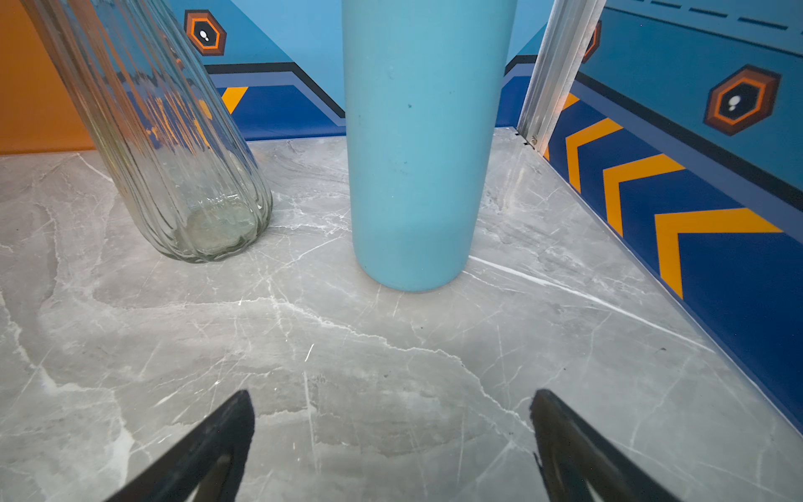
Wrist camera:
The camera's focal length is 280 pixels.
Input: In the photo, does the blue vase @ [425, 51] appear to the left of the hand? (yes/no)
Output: No
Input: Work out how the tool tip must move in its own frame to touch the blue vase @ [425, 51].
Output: Right 0.017 m, up 0.102 m, forward 0.085 m
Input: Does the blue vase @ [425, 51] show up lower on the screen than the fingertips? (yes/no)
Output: No
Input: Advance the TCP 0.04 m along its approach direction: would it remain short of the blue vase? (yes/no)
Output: Yes
